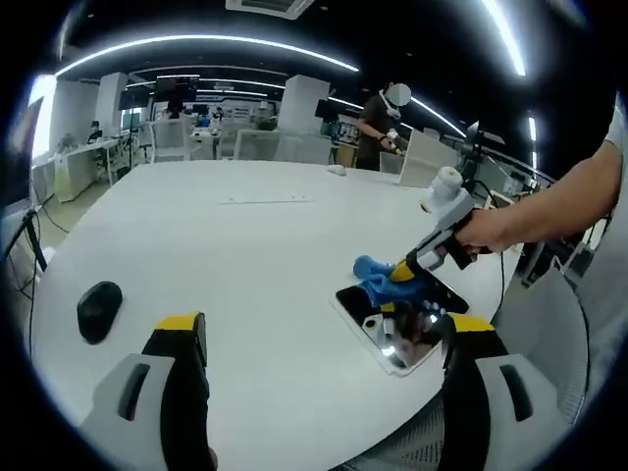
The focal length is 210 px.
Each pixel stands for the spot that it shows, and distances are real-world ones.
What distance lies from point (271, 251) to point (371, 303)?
0.700ft

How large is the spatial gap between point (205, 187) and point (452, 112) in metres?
6.08

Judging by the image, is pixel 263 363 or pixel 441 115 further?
pixel 441 115

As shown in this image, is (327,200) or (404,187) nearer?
(327,200)

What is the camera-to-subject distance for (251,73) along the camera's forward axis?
13.618 ft

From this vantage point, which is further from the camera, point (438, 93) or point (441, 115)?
point (441, 115)

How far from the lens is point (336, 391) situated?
182 millimetres

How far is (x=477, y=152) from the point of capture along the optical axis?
5.472ft

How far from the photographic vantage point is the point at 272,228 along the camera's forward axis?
0.49 metres

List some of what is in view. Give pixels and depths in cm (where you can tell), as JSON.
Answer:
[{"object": "person", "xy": [378, 124], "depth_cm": 163.7}, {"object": "black computer mouse", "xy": [98, 311]}, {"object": "cloth", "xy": [378, 277], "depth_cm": 33.2}]

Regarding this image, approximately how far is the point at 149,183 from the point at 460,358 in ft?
3.27

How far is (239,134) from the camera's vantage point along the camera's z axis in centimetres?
147.7

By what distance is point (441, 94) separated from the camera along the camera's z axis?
3.64 meters

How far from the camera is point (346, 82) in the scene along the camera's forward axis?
446.4cm

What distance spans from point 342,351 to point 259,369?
0.11 m

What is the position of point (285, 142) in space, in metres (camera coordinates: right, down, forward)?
(-0.318, -0.759, 1.623)

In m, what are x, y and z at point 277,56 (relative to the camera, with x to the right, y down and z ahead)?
(-1.066, -4.123, 3.475)

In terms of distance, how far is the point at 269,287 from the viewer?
31.2 centimetres
